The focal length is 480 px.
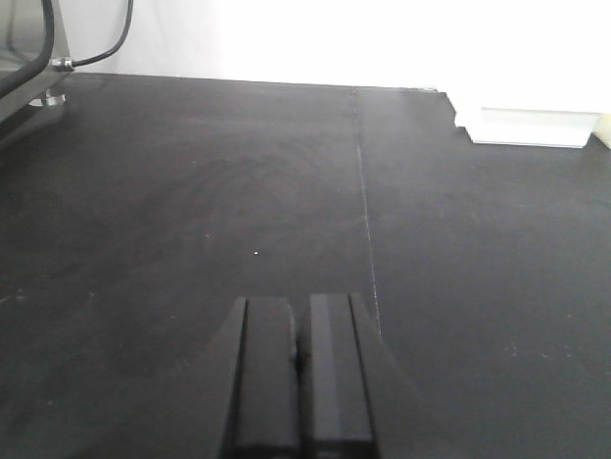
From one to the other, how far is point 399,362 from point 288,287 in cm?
9.6

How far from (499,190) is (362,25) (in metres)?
0.367

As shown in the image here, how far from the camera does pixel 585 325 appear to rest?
338 mm

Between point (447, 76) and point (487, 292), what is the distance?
0.467 metres

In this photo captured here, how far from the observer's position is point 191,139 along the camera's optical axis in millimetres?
566

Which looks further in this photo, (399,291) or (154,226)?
(154,226)

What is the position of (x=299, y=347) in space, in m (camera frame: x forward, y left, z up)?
(0.096, 0.001, -0.023)

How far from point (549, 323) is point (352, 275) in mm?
137

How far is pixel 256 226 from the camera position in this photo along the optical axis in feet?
1.381

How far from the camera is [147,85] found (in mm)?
721

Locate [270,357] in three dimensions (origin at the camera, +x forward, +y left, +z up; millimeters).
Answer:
(92, 6, -24)

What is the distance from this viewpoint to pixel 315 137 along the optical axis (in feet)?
1.916

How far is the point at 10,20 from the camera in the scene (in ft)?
1.859

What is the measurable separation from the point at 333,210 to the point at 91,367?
24.0cm

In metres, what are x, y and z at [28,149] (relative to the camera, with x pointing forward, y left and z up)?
(0.531, 0.306, 0.088)

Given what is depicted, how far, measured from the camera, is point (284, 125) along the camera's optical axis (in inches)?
24.16

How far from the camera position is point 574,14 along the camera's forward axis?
2.163 ft

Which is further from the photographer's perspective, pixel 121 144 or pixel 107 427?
pixel 121 144

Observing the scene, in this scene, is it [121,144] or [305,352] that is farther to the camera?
[121,144]

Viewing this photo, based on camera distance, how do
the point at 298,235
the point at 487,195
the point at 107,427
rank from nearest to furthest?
the point at 107,427 < the point at 298,235 < the point at 487,195

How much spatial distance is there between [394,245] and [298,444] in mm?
340

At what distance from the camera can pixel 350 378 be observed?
86 mm

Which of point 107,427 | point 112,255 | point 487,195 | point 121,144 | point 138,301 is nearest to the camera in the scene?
point 107,427
